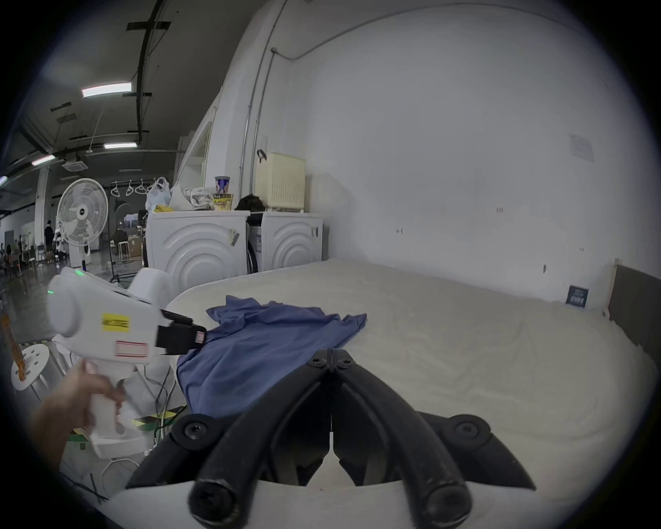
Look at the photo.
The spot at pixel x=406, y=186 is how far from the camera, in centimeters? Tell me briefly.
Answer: From the lens, the spot at pixel x=406, y=186 is about 117.1 centimeters away.
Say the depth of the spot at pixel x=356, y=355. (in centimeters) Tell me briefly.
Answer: The distance from the camera to the spot at pixel x=356, y=355 is 38.9 centimeters.
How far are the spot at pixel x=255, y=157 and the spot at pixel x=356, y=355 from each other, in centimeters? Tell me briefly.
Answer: Going straight from the spot at pixel x=255, y=157 to the spot at pixel x=356, y=355 covers 211.9 centimeters.
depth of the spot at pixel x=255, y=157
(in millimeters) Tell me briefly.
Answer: The spot at pixel x=255, y=157 sits 1795 millimeters from the camera.
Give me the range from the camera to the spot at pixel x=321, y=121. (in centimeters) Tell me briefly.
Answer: The spot at pixel x=321, y=121 has a depth from the camera of 155.0 centimeters.
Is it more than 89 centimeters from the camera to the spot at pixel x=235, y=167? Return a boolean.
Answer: True
